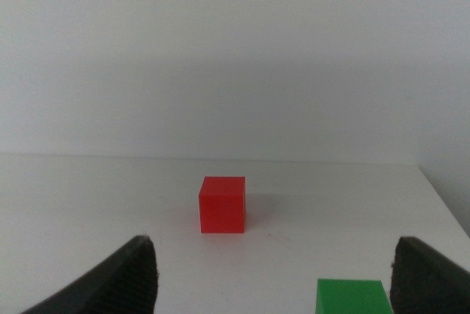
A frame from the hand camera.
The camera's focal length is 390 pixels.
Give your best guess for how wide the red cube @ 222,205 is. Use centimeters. around 5.0 centimeters
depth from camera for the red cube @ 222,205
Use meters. around 0.438 meters
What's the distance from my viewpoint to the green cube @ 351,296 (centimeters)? around 28.1 centimeters
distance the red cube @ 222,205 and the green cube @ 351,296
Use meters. around 0.193 meters
